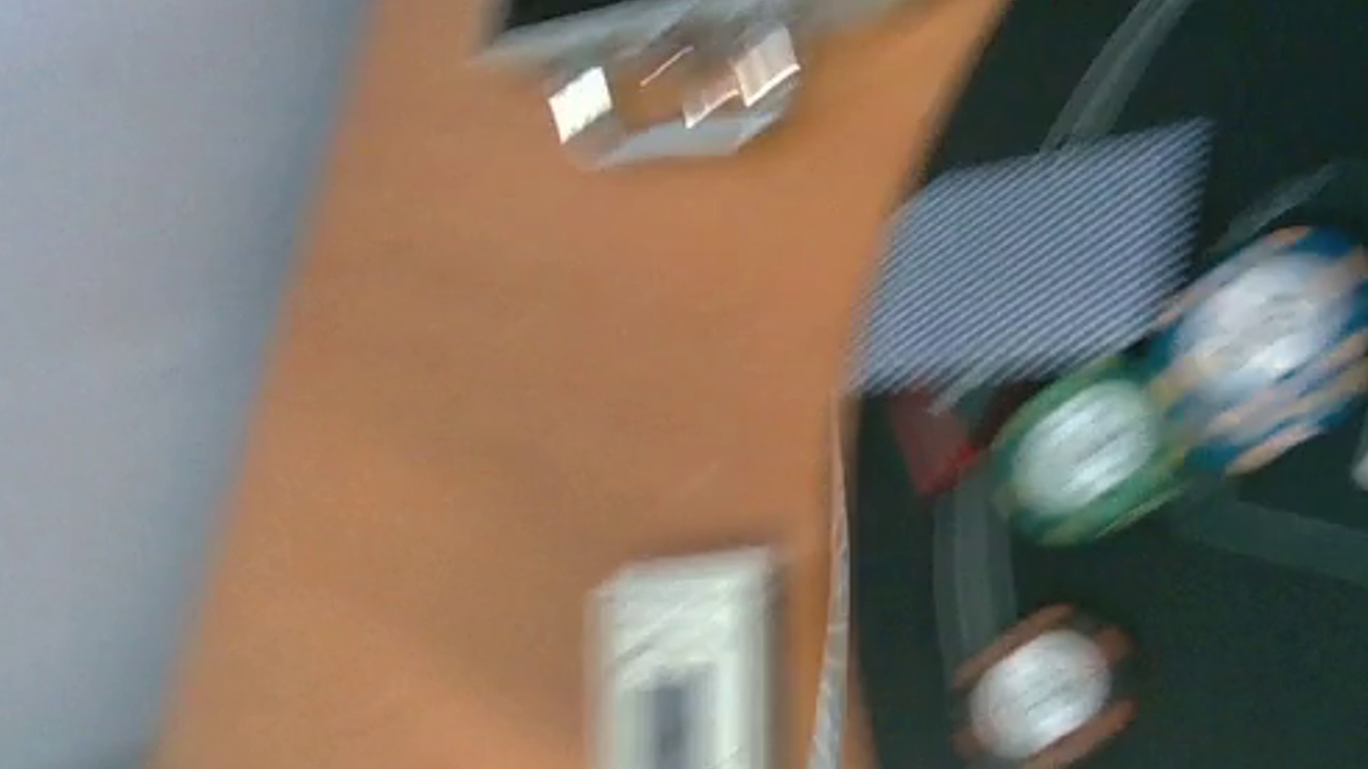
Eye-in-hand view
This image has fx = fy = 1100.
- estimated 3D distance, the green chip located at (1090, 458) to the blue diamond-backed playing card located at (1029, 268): 6.2 cm
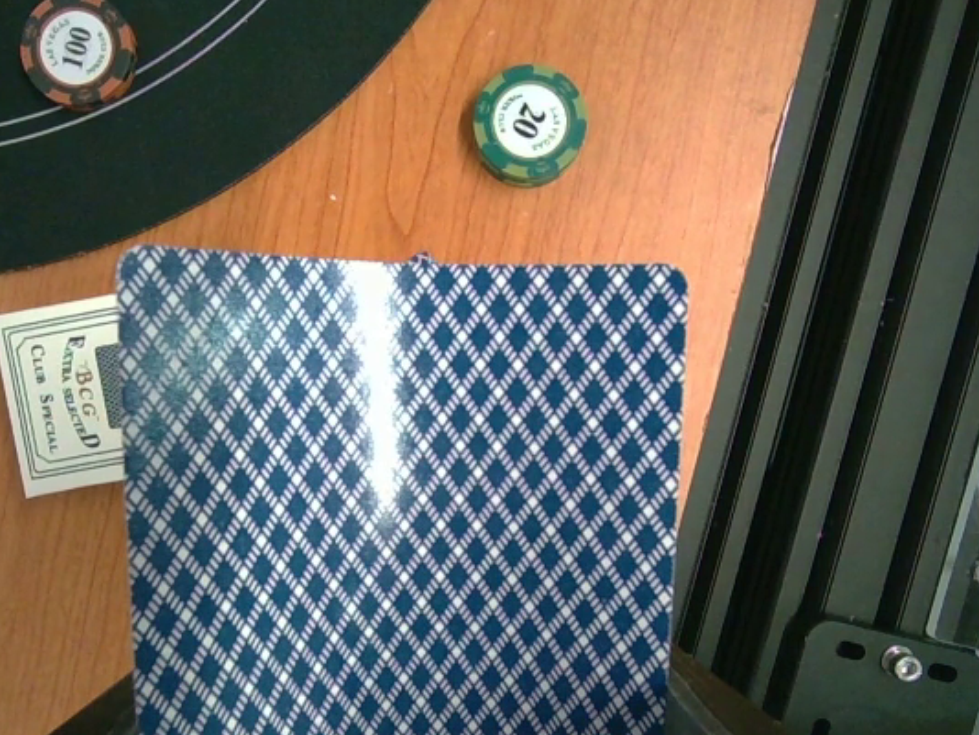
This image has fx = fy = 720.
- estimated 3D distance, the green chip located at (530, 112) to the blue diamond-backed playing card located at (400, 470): 21.6 cm
